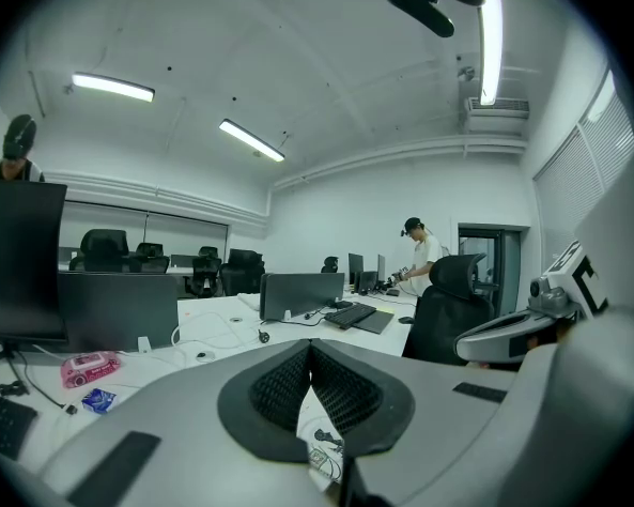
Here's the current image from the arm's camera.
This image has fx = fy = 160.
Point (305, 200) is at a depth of 3.45m.
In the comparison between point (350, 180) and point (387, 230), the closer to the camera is point (387, 230).
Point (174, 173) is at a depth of 2.10m.
